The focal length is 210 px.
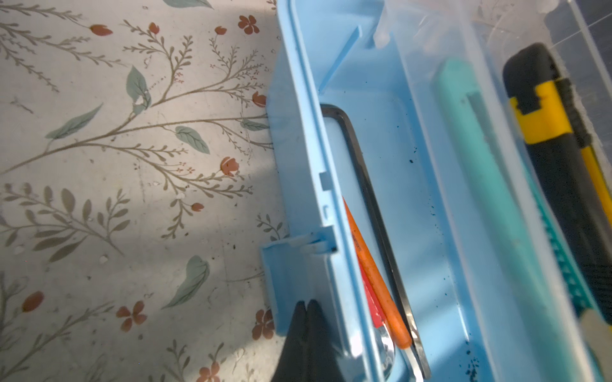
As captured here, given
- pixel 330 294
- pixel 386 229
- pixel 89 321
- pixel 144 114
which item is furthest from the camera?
pixel 386 229

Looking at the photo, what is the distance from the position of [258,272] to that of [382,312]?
89mm

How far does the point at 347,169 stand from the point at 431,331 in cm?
13.4

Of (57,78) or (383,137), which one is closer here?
(57,78)

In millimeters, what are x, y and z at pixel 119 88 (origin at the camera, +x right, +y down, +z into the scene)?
(-111, -57, 127)

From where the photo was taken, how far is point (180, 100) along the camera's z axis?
0.453ft

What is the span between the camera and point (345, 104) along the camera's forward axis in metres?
0.180

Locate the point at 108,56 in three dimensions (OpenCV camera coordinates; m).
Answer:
(-0.119, -0.076, 0.129)

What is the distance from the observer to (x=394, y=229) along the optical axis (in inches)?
6.85

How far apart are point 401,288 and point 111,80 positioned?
0.754ft

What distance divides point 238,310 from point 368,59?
178 millimetres

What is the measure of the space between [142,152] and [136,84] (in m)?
0.041

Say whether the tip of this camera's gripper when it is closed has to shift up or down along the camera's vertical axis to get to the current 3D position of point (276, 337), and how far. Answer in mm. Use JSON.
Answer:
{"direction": "down", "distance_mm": 32}

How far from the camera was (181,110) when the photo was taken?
13.7cm

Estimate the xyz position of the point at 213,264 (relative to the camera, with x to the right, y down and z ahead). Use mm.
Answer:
(-54, 40, 126)

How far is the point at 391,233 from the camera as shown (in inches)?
6.78

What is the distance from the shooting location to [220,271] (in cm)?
12.6

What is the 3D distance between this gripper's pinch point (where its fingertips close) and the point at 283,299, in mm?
37

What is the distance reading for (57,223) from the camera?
0.105 m

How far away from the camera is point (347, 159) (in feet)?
0.561

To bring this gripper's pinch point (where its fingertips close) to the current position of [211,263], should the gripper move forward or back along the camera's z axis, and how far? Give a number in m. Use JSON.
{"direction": "forward", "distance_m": 0.032}

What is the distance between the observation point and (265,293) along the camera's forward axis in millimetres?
133

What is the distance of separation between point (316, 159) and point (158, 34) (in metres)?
0.146

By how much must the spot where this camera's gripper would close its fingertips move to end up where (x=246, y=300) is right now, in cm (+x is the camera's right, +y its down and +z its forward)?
(-3.5, 1.0, 3.4)

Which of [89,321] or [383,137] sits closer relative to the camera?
[89,321]

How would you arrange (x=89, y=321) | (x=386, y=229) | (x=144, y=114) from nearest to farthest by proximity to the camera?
(x=89, y=321) → (x=144, y=114) → (x=386, y=229)

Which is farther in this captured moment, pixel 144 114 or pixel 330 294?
pixel 144 114
